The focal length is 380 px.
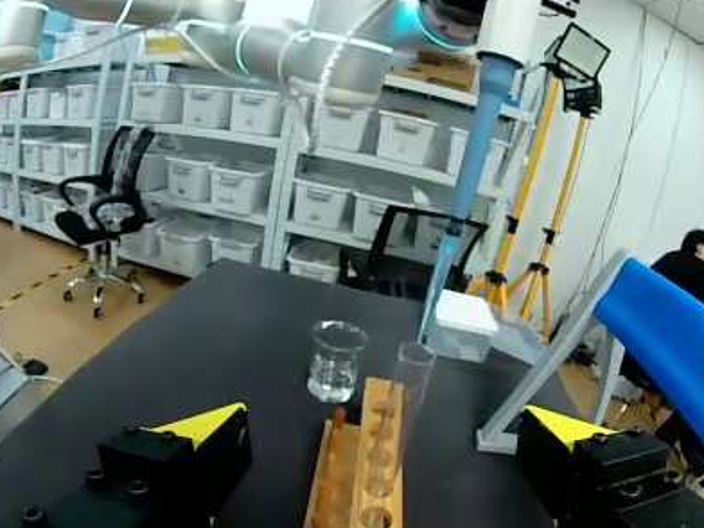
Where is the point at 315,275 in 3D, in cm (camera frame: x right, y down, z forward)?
(-19.6, 6.1, 200.9)

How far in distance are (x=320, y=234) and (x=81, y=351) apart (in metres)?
1.355

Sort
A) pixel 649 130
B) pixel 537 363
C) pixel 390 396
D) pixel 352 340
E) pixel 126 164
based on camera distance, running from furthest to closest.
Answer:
pixel 649 130, pixel 126 164, pixel 352 340, pixel 537 363, pixel 390 396

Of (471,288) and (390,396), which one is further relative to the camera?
(471,288)

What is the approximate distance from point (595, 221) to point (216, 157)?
8.167 feet

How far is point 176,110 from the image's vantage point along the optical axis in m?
1.947

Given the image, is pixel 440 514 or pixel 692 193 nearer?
pixel 440 514

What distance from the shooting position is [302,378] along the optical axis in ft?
1.568

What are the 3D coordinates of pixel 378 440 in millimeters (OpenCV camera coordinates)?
(15, 110, 219)

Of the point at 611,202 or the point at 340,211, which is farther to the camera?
the point at 611,202

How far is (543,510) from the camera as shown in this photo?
0.301 meters

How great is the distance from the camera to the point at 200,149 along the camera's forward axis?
7.514 feet

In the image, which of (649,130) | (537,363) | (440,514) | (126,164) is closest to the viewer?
(440,514)

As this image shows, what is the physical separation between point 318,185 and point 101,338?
1.336 m

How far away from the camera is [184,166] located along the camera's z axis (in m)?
1.923

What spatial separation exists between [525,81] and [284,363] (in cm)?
222.0

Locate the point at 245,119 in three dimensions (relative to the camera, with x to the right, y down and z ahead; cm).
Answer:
(-57.2, -76.0, 184.7)

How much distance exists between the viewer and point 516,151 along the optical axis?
1.795 m

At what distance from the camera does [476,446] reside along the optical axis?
1.307 feet

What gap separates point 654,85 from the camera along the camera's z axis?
169.3 centimetres

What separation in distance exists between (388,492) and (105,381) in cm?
35.5

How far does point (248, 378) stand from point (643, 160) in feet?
9.067

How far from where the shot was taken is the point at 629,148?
6.496ft
